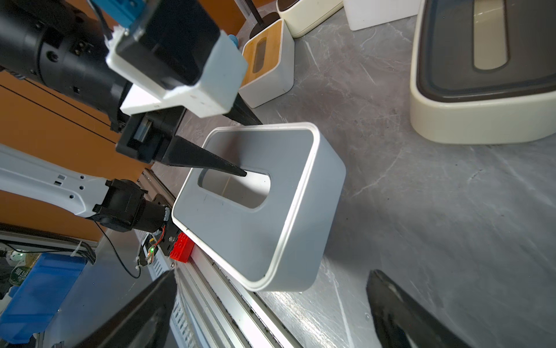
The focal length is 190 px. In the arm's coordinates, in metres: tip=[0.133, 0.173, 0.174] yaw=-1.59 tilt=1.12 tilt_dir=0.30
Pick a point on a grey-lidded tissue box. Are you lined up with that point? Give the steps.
Grey-lidded tissue box: pixel (241, 229)
Going straight down, the gripper lands at: (356, 293)
Offset right in the image ≈ -0.053 m
Offset up in the image ≈ 0.040 m
Image right, in the arm's axes = (cos(yaw), sin(yaw)) = (cos(-1.59), sin(-1.59)) = (-0.019, -1.000)
Image up, in the arm's axes = (-sin(yaw), cos(yaw)) = (1.000, -0.019)
Move = offset right · image right + offset up · image up = -0.053 · (-0.019, -1.000) + 0.040 · (1.000, -0.019) = (0.041, 0.052) m
Target = tip + move = (0.133, 0.173) + (0.041, 0.052) = (0.174, 0.225) m
Length of the move = √(0.041² + 0.052²) = 0.066 m
Lined up (within 0.02 m)? 0.066 ≥ 0.02, so no
